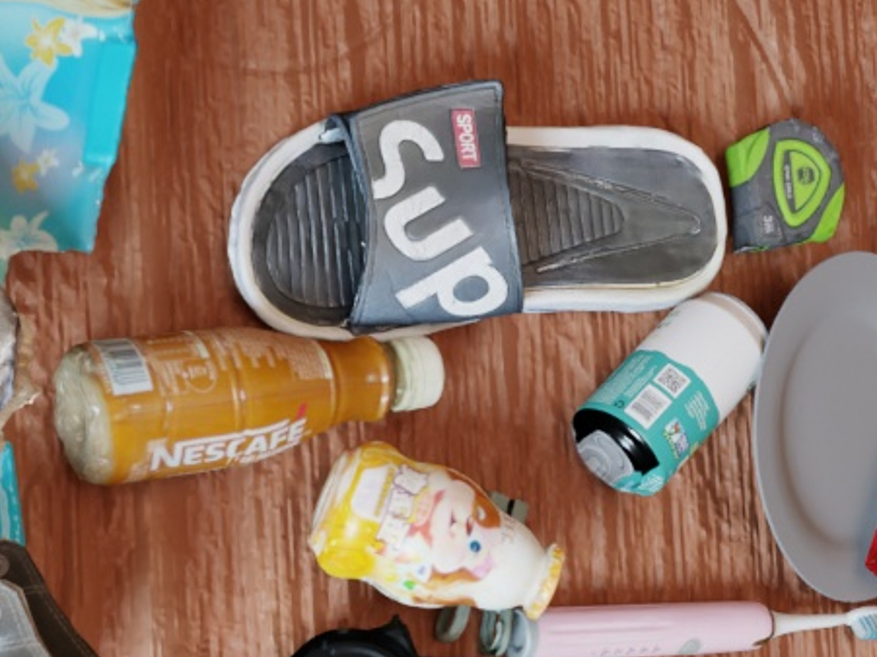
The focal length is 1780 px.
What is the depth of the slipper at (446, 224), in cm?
82.4
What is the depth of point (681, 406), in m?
0.83
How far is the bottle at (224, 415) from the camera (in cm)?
76.0
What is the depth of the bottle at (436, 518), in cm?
78.2
